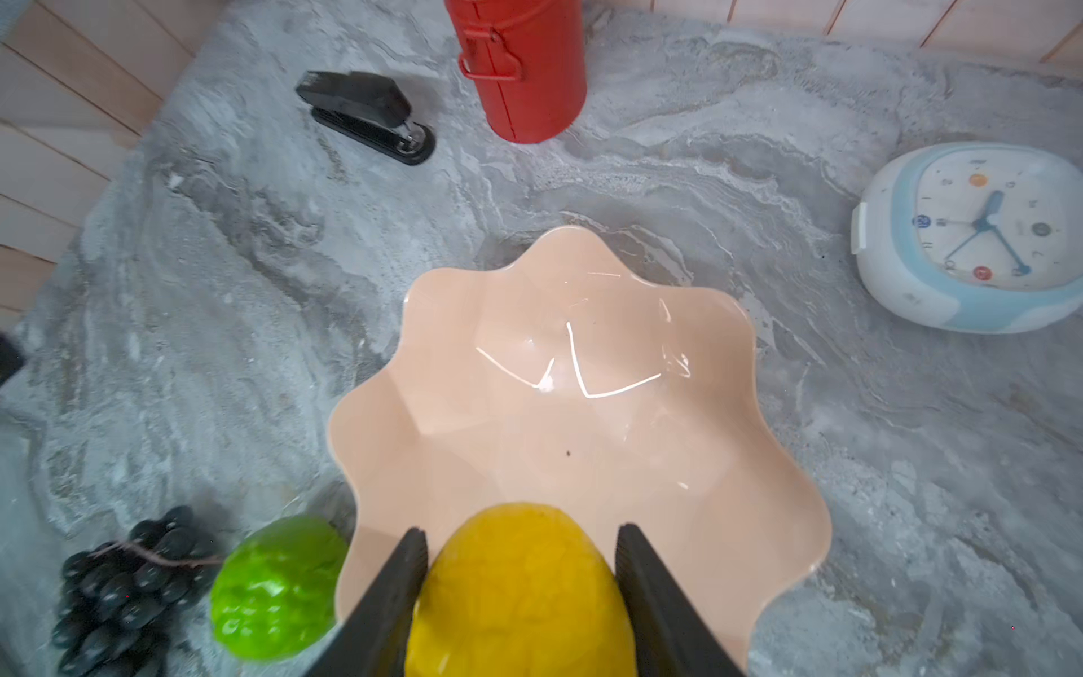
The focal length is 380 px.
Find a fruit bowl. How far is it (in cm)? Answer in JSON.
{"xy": [566, 384], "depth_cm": 26.1}
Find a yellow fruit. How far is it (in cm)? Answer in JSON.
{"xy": [520, 605], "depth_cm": 7.1}
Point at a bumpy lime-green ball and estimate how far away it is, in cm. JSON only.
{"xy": [272, 596], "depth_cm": 21.5}
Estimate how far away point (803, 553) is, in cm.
16.0
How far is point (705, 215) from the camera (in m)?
0.275
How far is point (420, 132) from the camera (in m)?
0.345
